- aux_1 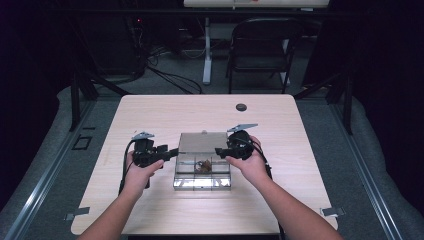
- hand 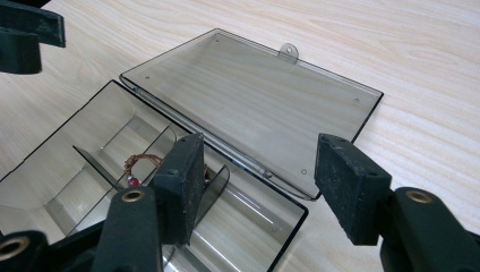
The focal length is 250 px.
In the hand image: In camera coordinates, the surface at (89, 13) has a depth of 0.345 m.
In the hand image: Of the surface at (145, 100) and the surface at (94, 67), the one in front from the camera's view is the surface at (145, 100).
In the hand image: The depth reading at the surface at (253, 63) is 0.245 m.
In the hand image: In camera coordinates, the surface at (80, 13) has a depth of 0.350 m.
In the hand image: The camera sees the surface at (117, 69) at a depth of 0.277 m.
